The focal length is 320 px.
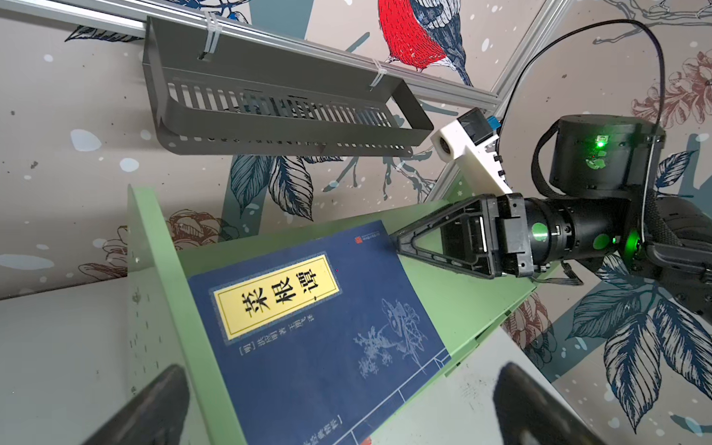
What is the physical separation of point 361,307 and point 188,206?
423mm

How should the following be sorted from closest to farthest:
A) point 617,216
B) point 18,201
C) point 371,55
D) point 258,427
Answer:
1. point 258,427
2. point 617,216
3. point 18,201
4. point 371,55

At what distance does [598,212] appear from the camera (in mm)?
305

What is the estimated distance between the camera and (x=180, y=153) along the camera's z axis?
0.32 m

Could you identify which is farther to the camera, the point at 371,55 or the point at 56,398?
the point at 371,55

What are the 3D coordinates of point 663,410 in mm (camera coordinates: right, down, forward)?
(605, 344, 701)

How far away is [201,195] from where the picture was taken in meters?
0.56

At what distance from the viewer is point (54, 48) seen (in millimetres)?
322

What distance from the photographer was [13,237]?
42.1 centimetres

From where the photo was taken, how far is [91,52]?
13.47 inches

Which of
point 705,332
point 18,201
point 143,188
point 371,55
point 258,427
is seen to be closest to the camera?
point 258,427

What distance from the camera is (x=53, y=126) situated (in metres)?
0.37

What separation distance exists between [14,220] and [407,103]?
1.969 ft

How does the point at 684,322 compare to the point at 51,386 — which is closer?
the point at 51,386

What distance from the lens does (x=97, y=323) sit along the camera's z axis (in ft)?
1.58

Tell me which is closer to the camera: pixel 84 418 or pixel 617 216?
pixel 617 216

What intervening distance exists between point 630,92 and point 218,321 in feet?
2.72

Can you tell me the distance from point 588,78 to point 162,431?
895mm

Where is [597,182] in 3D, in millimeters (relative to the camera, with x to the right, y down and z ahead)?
(202, -32, 280)

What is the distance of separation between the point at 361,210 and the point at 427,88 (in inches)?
14.06

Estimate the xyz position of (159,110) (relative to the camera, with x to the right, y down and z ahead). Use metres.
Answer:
(-0.194, -0.103, 0.301)

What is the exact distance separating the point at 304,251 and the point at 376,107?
0.39 meters

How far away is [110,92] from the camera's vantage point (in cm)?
37.9
